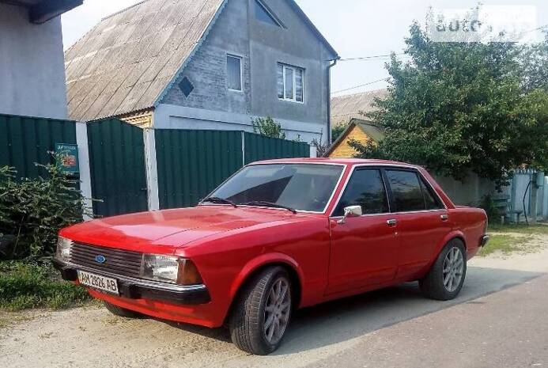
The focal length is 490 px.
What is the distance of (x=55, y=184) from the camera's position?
6.22m

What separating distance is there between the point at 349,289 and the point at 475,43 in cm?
1197

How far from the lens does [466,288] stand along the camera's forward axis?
641cm

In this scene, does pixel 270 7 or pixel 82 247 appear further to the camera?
pixel 270 7

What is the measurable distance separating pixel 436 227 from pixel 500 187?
37.9 ft

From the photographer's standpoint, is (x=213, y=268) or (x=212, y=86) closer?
(x=213, y=268)

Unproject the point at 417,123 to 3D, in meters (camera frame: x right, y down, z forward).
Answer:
(3.87, -1.64, 13.35)

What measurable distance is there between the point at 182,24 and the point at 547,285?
42.0ft

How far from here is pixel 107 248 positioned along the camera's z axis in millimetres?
3744

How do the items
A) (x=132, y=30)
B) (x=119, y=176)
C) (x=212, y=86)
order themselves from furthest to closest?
(x=132, y=30)
(x=212, y=86)
(x=119, y=176)

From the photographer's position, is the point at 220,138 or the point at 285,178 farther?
the point at 220,138

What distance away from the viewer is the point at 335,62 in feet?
63.1

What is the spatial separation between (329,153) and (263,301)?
1488 centimetres

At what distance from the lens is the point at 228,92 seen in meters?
15.3

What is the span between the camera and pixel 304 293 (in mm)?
4133

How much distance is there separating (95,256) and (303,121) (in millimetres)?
14861

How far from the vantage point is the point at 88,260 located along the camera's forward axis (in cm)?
389

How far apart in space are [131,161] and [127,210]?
0.78m

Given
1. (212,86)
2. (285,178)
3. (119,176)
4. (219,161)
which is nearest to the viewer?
(285,178)

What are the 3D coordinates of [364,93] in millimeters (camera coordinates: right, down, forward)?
(7613, -7547, 41375)

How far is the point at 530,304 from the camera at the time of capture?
5590 millimetres

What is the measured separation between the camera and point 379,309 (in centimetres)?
534

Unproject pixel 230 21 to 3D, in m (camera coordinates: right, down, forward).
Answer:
(-1.35, -5.05, 15.38)
